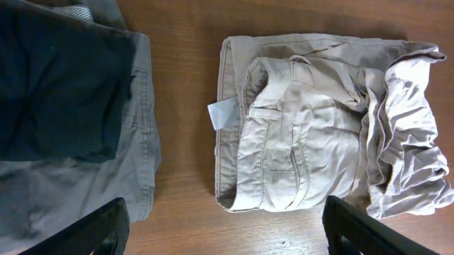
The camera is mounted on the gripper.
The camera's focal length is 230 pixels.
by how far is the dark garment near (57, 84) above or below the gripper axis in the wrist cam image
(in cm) 2 up
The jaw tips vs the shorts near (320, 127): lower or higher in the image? lower
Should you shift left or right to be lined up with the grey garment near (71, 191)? left
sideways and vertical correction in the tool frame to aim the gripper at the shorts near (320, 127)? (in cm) 14 right and 8 down
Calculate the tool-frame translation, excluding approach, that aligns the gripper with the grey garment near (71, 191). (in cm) 16 left and 9 down
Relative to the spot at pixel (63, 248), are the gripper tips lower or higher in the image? higher
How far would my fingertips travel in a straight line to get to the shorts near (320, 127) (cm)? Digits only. 28
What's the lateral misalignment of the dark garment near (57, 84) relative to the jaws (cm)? 15 left
